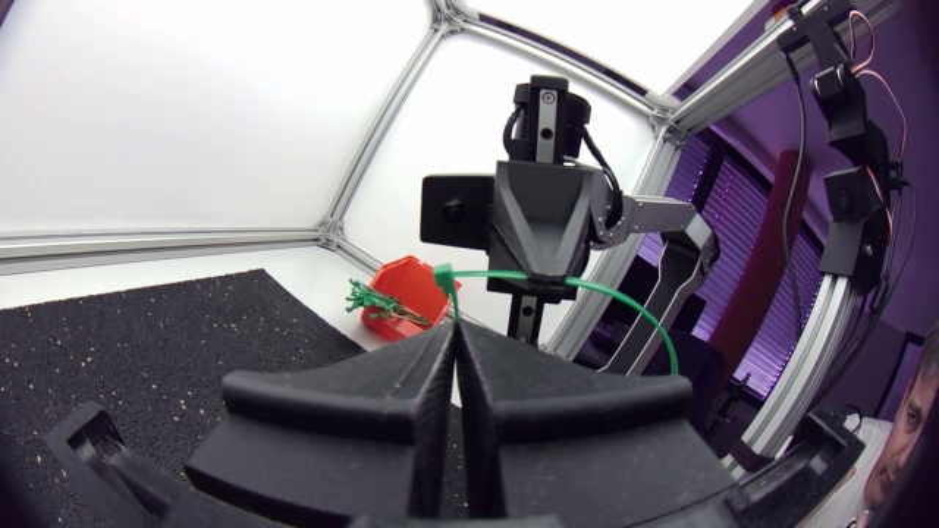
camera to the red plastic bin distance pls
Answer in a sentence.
The camera is 0.772 meters from the red plastic bin.
